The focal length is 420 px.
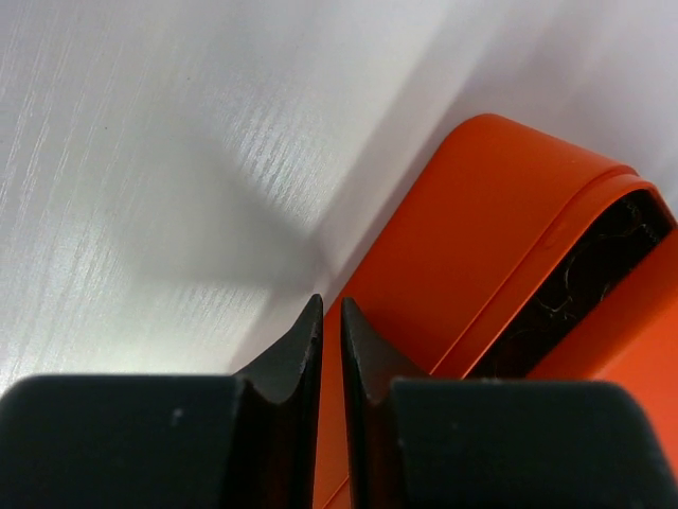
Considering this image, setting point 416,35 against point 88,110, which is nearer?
point 88,110

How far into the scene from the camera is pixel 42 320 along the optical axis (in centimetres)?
11.4

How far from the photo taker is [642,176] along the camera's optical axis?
0.227 m

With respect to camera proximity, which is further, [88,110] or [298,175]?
[298,175]

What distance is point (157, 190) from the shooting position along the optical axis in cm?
11.0

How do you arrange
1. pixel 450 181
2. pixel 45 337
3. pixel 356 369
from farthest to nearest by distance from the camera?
pixel 450 181 → pixel 45 337 → pixel 356 369

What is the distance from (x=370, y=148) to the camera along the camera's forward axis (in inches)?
5.30

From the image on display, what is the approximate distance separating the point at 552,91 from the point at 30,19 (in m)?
0.164

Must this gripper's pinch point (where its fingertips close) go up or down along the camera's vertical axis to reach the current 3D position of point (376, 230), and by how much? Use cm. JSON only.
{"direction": "up", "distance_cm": 2.8}

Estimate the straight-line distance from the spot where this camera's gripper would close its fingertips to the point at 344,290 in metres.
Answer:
0.014

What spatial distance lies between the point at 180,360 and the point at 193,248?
1.75 inches

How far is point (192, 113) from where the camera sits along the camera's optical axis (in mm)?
104

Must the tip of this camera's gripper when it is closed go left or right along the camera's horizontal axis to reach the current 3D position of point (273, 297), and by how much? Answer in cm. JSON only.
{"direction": "left", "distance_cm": 2.0}

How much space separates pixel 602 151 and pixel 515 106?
7.3 centimetres

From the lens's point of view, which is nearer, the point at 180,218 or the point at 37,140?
the point at 37,140

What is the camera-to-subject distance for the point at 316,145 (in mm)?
125

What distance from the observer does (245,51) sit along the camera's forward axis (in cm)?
10.2

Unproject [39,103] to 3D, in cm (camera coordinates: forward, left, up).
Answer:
(8.9, 6.5, 3.3)

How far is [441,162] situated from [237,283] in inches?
3.19

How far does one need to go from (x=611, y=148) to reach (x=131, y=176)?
0.210 m

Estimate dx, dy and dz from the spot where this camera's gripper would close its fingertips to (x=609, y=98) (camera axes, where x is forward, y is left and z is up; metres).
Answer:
(0.029, -0.120, 0.087)

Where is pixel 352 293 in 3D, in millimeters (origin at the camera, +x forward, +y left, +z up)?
(157, -5, -14)

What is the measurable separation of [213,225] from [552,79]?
136 mm

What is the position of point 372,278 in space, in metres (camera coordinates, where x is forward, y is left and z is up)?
(0.151, -0.012, -0.008)

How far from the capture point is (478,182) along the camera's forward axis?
132mm

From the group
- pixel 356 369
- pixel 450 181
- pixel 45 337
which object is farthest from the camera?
pixel 450 181

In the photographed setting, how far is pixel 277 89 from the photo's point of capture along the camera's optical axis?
0.111 metres
